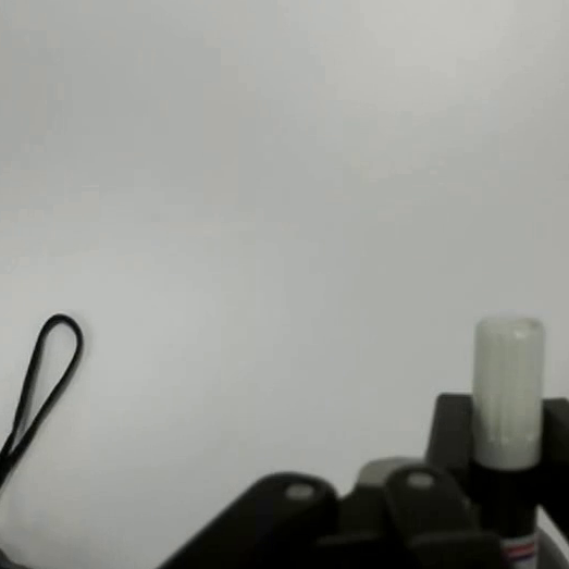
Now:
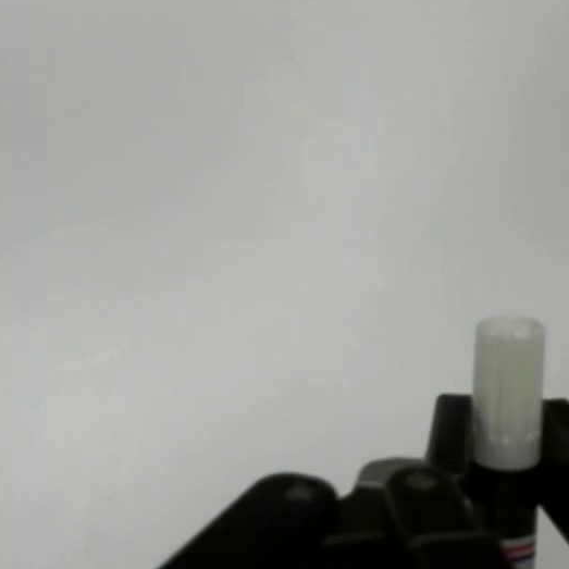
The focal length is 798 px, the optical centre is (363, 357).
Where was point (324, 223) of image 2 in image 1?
[444, 133]
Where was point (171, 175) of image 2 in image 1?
[315, 65]
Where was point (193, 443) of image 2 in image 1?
[303, 316]
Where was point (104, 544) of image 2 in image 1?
[223, 388]
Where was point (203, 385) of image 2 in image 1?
[319, 267]
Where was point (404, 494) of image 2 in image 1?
on the gripper
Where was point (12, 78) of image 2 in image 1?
out of view
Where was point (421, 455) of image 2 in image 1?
on the gripper
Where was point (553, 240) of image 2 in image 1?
out of view
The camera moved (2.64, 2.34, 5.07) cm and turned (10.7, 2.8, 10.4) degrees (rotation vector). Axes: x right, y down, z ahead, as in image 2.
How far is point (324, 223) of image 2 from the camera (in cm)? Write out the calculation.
Same point in image 1: (444, 133)
Lens distortion: small
Corrected for the turn = (444, 133) rotated by (-10.7, -2.8, -10.4) degrees = (376, 280)
Shift in y = 280 - 223 = 57 px
Pixels from centre = 280 - 357 = -77 px
Depth = (focal length * move down - pixels from centre * move ahead) / shift = (798 * 2.34 - (-77) * 5.07) / 57 = (1867.32 - (-390.39)) / 57 = 2257.71 / 57 = 39.6 cm
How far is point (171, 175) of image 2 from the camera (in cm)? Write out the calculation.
Same point in image 1: (315, 65)
Lens distortion: small
Corrected for the turn = (315, 65) rotated by (-10.7, -2.8, -10.4) degrees = (242, 239)
Shift in x = 242 - 171 = 71 px
Pixels from centre = 242 - 363 = -121 px
Depth = (focal length * move right - pixels from centre * move ahead) / shift = (798 * 2.64 - (-121) * 5.07) / 71 = (2106.72 - (-613.47)) / 71 = 2720.19 / 71 = 38.3 cm
